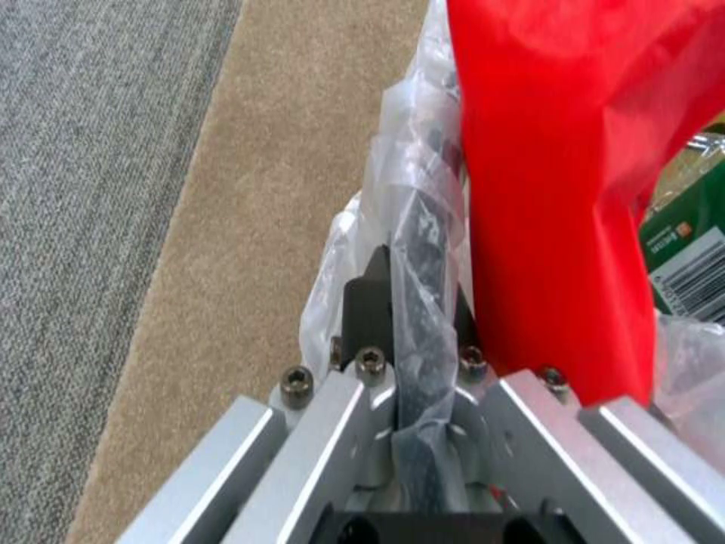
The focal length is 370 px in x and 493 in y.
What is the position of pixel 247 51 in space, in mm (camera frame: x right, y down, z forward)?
(-140, -205, 447)

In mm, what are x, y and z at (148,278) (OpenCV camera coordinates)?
(-205, 2, 352)

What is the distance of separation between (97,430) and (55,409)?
0.038 meters

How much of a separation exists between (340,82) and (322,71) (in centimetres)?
2.6

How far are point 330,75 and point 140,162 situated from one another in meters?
0.228

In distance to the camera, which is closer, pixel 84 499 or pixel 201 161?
pixel 84 499

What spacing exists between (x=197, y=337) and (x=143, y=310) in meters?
0.053

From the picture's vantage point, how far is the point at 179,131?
0.405 metres

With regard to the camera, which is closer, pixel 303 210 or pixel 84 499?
pixel 84 499

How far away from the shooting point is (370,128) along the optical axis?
0.442 meters

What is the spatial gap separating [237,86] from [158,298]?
0.206 meters

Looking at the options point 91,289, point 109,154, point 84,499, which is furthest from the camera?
point 109,154

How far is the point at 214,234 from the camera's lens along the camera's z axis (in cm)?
37.2

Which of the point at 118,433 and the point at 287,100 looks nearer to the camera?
the point at 118,433

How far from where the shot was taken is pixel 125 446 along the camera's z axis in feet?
0.994

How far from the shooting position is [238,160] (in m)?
0.401

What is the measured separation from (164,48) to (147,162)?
124mm

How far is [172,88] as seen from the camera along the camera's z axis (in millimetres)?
420

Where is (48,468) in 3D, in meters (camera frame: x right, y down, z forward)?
(-0.255, 0.118, 0.297)

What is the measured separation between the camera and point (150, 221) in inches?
14.52

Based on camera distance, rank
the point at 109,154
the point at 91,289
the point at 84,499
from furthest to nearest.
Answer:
the point at 109,154 → the point at 91,289 → the point at 84,499

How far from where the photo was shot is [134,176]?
14.94 inches

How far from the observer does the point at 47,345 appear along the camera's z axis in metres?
0.318
